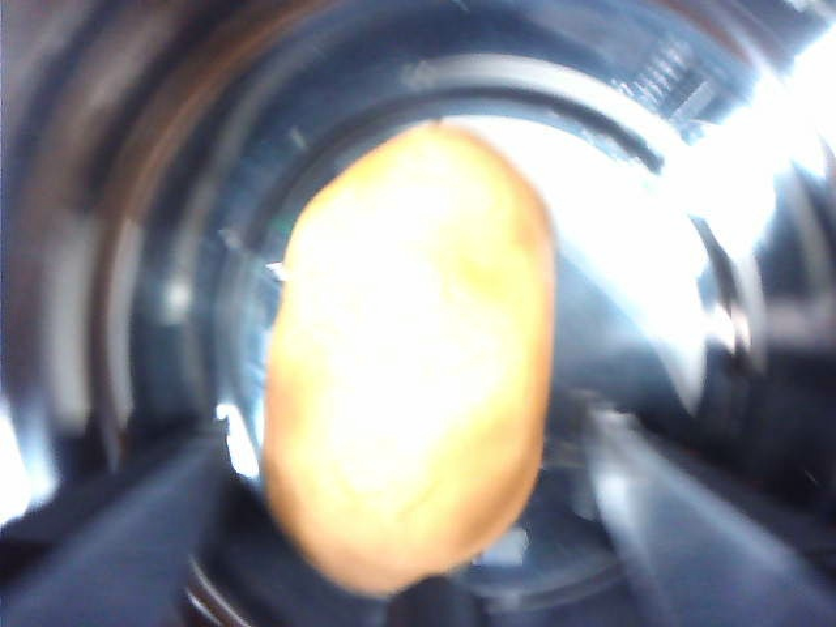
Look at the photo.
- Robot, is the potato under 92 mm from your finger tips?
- yes
